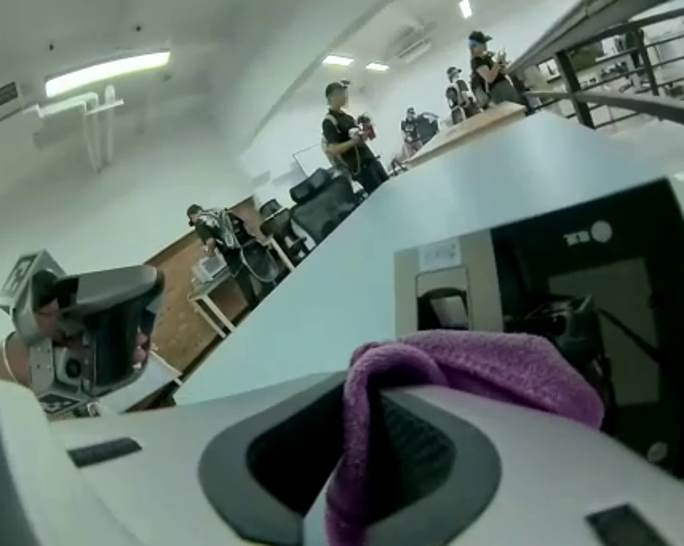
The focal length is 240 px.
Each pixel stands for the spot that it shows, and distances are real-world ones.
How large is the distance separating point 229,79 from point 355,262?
3.880 meters

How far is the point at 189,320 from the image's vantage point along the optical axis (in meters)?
2.955

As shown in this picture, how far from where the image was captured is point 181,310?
2900 mm

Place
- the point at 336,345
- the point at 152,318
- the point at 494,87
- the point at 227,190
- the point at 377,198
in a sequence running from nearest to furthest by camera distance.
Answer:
the point at 152,318
the point at 336,345
the point at 377,198
the point at 494,87
the point at 227,190

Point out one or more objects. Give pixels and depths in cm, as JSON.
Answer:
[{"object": "cloth", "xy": [481, 371], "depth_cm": 8.8}]

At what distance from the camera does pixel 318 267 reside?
610mm

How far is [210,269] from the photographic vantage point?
2724 mm

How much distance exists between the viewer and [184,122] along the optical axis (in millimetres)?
3037

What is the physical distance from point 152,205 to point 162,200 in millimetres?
150

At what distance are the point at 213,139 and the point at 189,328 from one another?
2936 millimetres

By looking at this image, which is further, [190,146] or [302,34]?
[190,146]

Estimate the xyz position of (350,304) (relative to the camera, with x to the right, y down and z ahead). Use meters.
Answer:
(0.013, 0.049, 0.374)

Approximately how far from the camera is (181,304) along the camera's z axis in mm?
2912

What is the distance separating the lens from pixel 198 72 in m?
2.572

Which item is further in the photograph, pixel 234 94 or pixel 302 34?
pixel 234 94

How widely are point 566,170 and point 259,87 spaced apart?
11.609ft

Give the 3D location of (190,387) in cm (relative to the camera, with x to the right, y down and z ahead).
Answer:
(-31.3, 24.0, 43.8)

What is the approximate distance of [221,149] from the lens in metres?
3.451
